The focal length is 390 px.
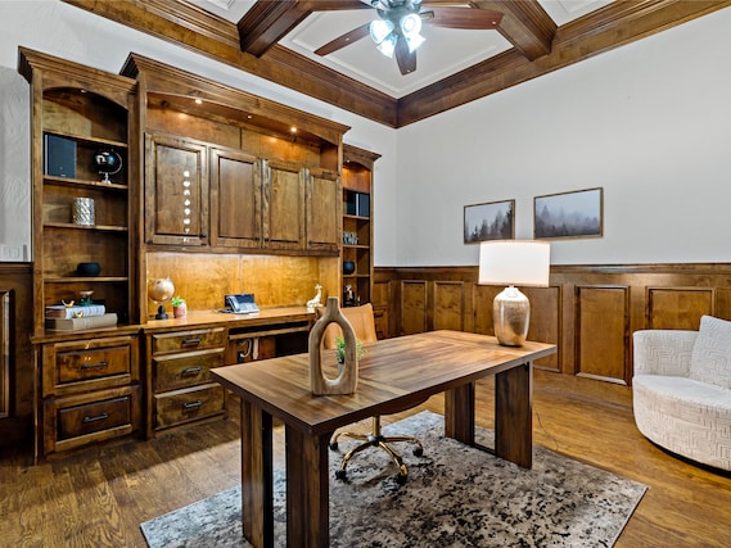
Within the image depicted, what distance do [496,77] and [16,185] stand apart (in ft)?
14.3

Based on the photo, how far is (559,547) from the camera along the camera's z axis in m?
1.67

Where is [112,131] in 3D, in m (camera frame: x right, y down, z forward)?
(-1.95, -1.10, 2.92)

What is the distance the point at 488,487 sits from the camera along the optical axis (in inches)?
84.2

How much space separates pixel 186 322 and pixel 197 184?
1.09m

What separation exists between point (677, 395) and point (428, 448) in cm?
154

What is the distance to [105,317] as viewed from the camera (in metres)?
2.60

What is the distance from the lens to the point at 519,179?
13.3ft

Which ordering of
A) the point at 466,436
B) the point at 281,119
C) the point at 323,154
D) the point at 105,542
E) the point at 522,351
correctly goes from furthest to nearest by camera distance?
1. the point at 323,154
2. the point at 281,119
3. the point at 466,436
4. the point at 522,351
5. the point at 105,542

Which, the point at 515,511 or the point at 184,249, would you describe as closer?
the point at 515,511

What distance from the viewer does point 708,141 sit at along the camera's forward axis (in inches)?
119

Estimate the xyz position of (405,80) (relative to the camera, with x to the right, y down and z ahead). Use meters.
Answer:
(0.47, -2.30, 4.64)

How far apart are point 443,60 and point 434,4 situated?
1846 mm

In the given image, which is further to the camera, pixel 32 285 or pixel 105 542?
pixel 32 285

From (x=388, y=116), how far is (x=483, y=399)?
3647 mm

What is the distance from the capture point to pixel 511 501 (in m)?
2.01

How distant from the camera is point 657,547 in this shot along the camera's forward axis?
169 cm

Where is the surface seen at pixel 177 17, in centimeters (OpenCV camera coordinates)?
(-157, -215, 319)

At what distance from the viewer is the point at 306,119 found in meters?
3.68

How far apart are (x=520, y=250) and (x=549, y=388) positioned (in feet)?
7.08

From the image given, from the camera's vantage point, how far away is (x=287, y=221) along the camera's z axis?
364 cm

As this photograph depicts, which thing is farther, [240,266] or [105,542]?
[240,266]

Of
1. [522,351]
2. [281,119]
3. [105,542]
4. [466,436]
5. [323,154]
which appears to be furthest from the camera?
[323,154]
